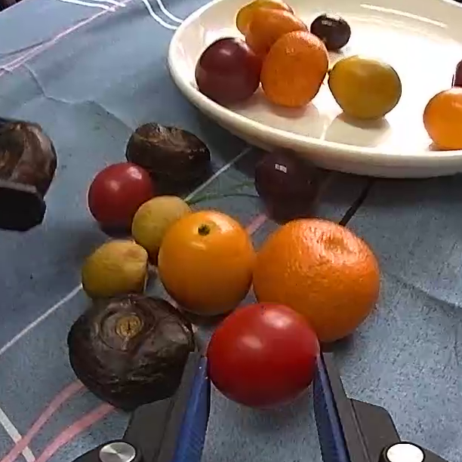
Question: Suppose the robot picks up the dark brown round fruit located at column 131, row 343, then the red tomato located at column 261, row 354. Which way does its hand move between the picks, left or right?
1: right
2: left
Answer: 1

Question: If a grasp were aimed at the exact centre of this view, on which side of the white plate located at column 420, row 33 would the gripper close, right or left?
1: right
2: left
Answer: 2

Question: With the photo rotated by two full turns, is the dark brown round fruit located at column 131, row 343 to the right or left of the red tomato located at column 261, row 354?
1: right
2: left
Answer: 2

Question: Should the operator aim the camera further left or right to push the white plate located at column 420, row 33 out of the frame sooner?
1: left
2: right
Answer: 1

